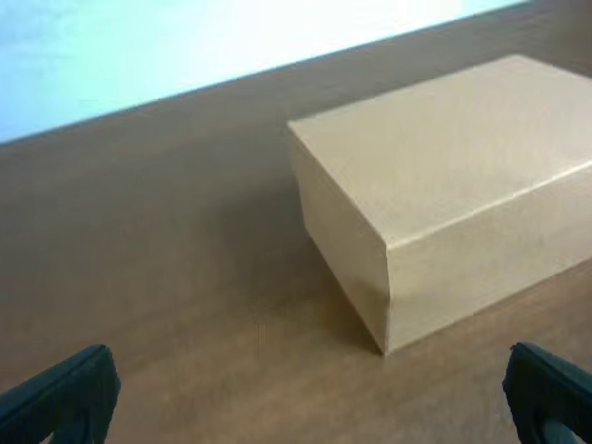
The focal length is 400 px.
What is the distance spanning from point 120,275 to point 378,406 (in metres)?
0.225

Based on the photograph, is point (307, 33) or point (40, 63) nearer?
point (40, 63)

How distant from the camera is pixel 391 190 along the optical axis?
20.7cm

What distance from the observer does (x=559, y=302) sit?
0.255m

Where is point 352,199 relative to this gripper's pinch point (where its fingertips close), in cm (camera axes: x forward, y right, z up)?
(11.2, 2.5, 4.6)

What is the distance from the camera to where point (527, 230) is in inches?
8.66

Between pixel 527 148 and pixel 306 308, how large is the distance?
0.561 ft

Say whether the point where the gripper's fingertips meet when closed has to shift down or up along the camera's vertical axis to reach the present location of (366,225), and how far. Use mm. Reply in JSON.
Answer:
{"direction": "up", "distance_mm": 32}

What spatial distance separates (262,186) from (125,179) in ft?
0.512

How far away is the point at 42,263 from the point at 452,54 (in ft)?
1.867

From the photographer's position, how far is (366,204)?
20.2cm

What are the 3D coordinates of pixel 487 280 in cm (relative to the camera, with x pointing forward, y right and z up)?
(24.0, 11.8, -3.6)

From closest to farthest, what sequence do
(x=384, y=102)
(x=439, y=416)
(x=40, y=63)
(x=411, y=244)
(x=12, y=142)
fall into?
(x=411, y=244) < (x=439, y=416) < (x=384, y=102) < (x=40, y=63) < (x=12, y=142)

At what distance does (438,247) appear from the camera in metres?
0.194

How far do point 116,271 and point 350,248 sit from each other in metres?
0.207

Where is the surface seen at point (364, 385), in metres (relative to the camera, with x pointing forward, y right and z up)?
(0.235, 0.041, -0.097)

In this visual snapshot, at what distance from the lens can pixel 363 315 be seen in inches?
10.39

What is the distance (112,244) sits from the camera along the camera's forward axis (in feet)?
1.182

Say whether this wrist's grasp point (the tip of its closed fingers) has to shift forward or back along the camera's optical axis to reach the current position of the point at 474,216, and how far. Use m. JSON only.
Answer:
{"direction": "forward", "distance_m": 0.095}

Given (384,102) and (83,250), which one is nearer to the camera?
(384,102)

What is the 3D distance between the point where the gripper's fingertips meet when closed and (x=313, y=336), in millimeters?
174

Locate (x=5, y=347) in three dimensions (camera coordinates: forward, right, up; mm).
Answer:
(294, -207, -90)

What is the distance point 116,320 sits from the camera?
0.298 m

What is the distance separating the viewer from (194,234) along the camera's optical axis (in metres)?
0.355

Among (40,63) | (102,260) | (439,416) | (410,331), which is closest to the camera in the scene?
(439,416)

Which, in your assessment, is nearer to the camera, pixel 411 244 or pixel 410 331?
pixel 411 244

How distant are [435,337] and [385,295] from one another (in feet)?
0.236
